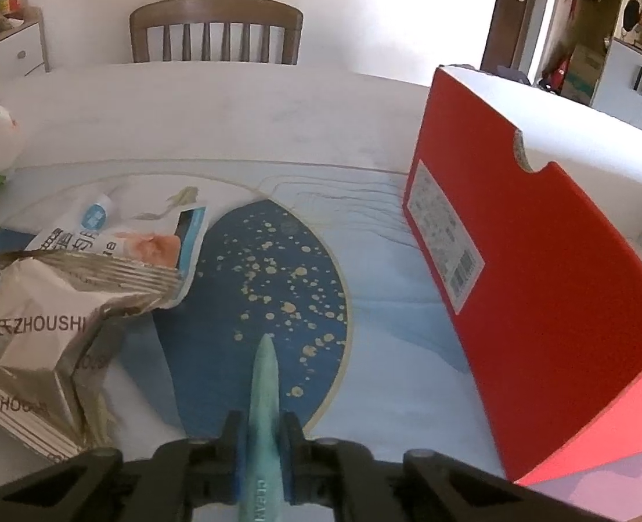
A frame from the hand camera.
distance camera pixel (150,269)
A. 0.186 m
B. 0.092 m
A. 0.186 m

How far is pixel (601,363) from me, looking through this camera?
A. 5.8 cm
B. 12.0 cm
B. 12.0 cm

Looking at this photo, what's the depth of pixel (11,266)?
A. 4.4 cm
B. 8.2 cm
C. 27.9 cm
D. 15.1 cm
D. 15.1 cm

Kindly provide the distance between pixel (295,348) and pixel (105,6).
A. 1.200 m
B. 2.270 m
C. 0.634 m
A. 1.200 m

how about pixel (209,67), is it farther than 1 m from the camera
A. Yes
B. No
B. No

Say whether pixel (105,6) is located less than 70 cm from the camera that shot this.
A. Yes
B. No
B. No

